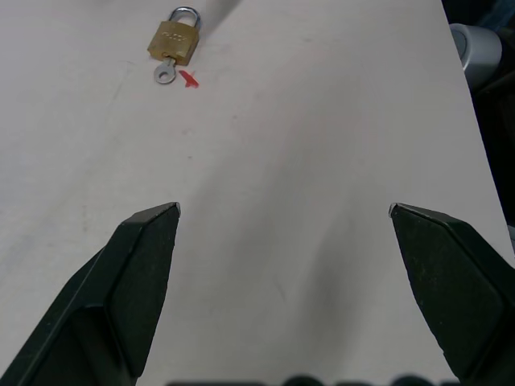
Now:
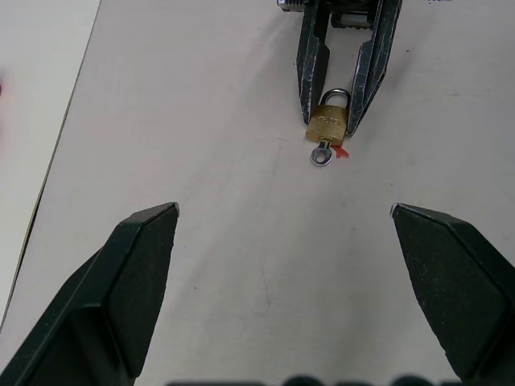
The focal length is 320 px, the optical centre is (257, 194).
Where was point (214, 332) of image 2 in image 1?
[9, 260]
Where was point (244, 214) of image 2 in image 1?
[70, 132]
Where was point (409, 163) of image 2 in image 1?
[256, 96]
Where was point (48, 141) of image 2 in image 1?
out of view
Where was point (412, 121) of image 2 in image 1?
[266, 56]
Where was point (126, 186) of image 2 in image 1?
out of view
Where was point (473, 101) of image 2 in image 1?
[325, 46]
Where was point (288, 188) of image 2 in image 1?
[126, 109]
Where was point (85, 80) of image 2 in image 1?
out of view
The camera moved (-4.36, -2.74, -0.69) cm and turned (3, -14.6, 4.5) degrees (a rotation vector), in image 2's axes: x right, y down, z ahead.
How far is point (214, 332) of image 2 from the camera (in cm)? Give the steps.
Same point in image 1: (9, 260)
Lens distortion: small
With the camera's turn undone = (9, 260) rotated by (-3, 14.6, -4.5) degrees = (123, 281)
Parallax in x = 123 − 214 = -91 px
Pixels from centre = 123 − 257 = -134 px
Depth = (focal length × move right − pixels from centre × move ahead) / parallax = (320 × (-4.36) − (-134) × (-0.69)) / (-91) = (-1395.2 − 92.46) / (-91) = -1487.66 / (-91) = 16.3 cm
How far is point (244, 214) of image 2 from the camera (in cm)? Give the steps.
Same point in image 1: (70, 132)
Lens distortion: small
With the camera's turn undone = (70, 132) rotated by (-3, 14.6, -4.5) degrees = (165, 165)
Parallax in x = 165 − 244 = -79 px
Pixels from centre = 165 − 257 = -92 px
Depth = (focal length × move right − pixels from centre × move ahead) / parallax = (320 × (-4.36) − (-92) × (-0.69)) / (-79) = (-1395.2 − 63.48) / (-79) = -1458.68 / (-79) = 18.5 cm
